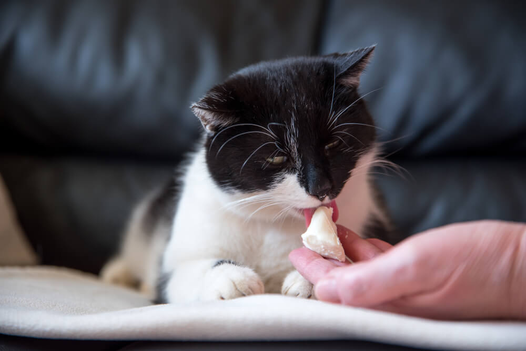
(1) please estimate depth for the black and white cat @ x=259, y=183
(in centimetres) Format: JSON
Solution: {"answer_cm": 36.6}
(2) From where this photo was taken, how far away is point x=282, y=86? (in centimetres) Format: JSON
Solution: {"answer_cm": 37.2}
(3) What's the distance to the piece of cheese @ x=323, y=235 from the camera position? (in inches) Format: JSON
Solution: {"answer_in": 13.2}
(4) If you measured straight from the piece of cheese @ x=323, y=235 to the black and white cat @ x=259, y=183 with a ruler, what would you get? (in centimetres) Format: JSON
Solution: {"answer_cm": 5.4}
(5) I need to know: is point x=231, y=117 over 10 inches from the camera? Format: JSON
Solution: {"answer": true}
